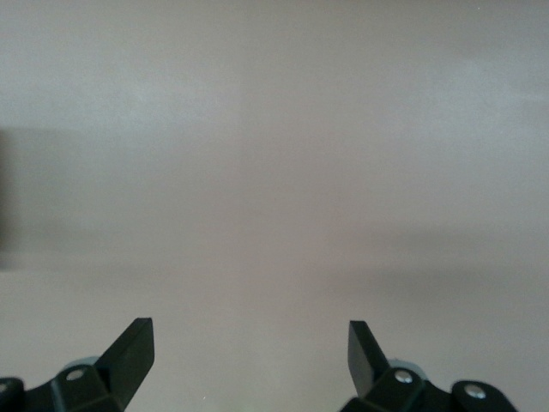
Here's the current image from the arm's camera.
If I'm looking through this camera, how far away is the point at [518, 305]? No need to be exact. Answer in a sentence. The camera is separated from the point at [518, 305] by 58 cm.
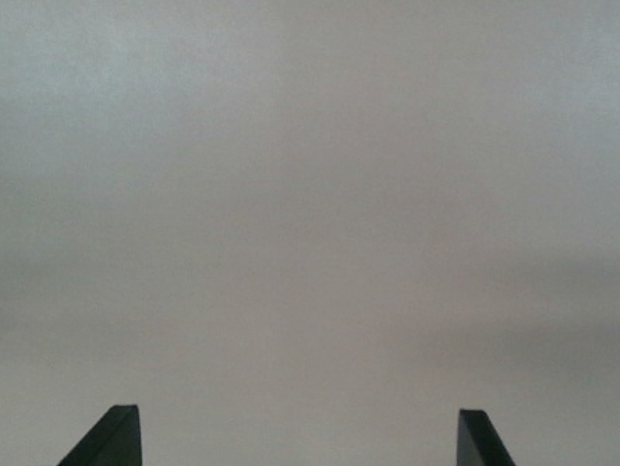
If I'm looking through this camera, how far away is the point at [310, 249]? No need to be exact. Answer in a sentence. The camera is separated from the point at [310, 249] by 57 cm.
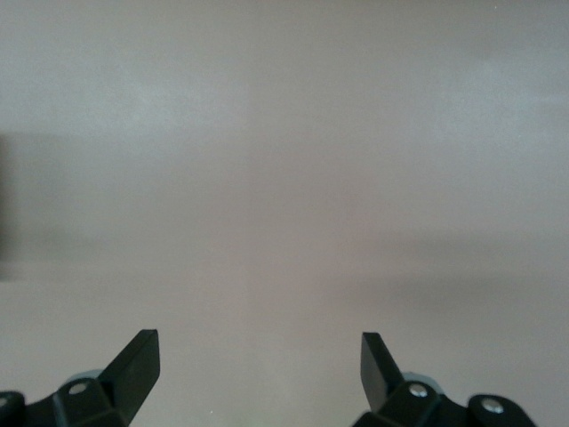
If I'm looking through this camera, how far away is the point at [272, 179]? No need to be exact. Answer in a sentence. The camera is separated from the point at [272, 179] by 55 cm.
